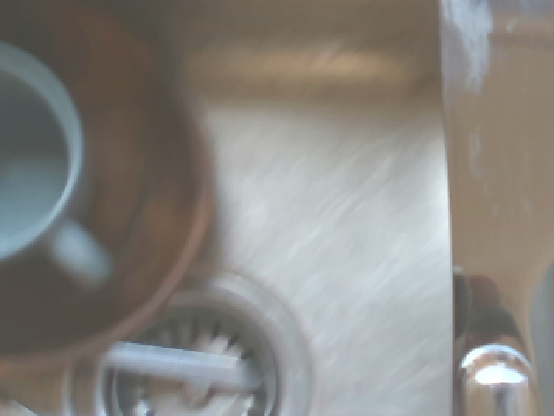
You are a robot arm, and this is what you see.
d(the surface at x=222, y=359, the surface at x=322, y=308) (cm): 5.3
Euclidean distance the surface at x=323, y=334 to the surface at x=385, y=146 (cm): 9.7
lens-to-surface at x=323, y=334 distance (cm): 44.8
